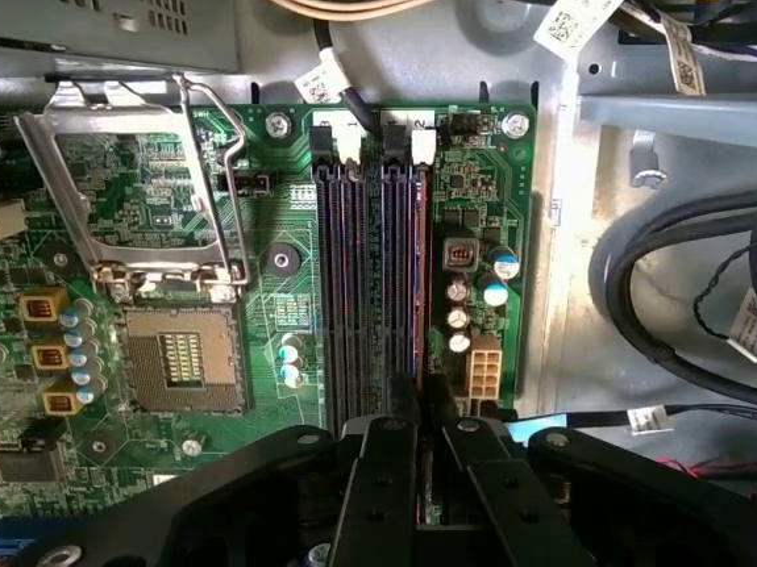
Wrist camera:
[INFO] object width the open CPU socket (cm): 3.9
